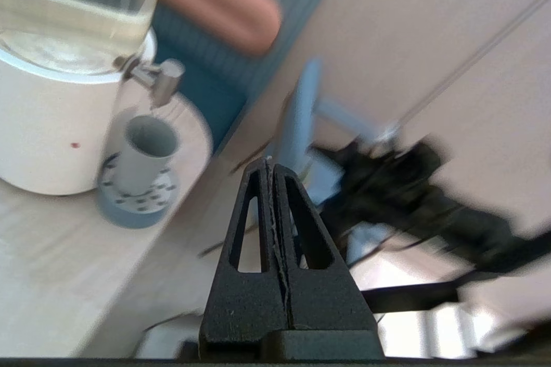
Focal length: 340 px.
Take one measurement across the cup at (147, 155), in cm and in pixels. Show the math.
Physical size: about 12.3 cm
Endpoints: (138, 195), (156, 117)
Apparent size = sqrt((156 - 138)^2 + (195 - 117)^2) = 80 px
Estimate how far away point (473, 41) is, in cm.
109.6
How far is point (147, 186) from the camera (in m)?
0.518
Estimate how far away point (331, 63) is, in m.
1.276
